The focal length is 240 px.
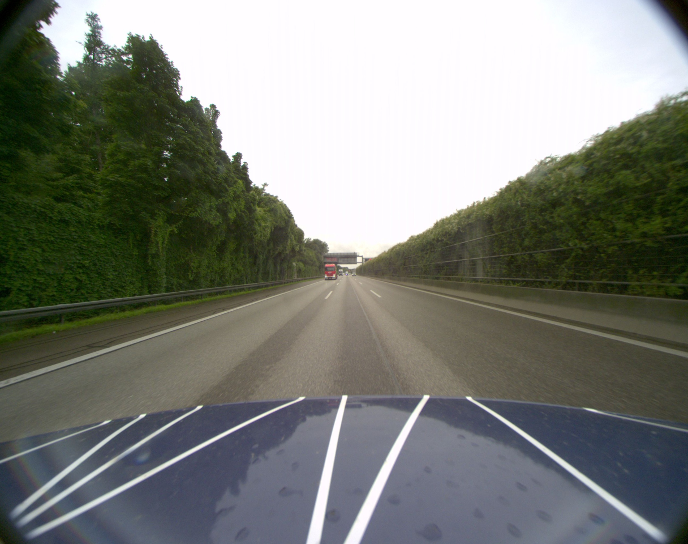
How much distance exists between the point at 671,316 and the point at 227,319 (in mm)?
11774

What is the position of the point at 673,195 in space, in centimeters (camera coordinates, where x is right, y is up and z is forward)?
(666, 160, 491)

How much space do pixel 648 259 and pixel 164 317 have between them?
1551cm

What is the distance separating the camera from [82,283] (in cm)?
1034

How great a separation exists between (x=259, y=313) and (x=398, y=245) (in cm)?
2419

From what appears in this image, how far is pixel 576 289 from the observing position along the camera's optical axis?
7.17 m

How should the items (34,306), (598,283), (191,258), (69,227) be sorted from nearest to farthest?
(598,283)
(34,306)
(69,227)
(191,258)

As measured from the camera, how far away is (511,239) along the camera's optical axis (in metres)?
10.0

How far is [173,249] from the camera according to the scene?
15.8 m

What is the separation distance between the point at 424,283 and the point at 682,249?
14.2 meters

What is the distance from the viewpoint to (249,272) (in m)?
26.9

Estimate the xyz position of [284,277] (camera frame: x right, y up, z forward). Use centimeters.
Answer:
(-1050, -51, 4158)

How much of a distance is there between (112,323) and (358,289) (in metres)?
16.3

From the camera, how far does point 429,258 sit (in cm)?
2012

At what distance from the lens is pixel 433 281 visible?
17.2 m

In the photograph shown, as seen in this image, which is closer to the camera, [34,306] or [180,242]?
[34,306]

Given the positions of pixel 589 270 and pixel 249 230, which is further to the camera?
pixel 249 230

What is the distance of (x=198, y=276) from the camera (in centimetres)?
1753

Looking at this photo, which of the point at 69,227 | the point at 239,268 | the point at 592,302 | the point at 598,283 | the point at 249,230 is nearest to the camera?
the point at 592,302

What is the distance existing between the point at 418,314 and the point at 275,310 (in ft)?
21.2

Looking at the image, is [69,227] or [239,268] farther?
[239,268]

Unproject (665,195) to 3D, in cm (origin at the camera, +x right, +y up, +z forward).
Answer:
(669, 164, 504)

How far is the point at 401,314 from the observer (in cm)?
920
